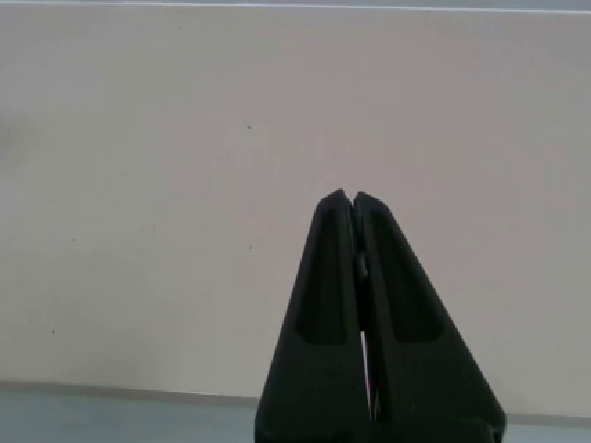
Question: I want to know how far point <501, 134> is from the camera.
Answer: 41.6 cm.

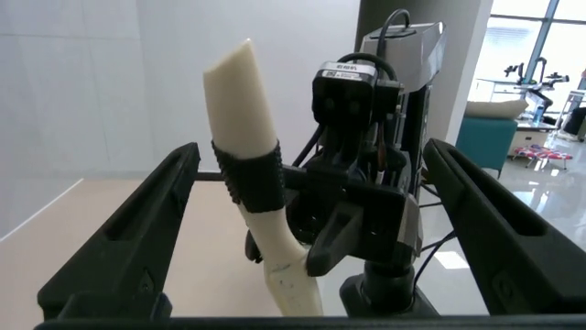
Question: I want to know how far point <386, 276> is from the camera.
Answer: 44.5 cm.

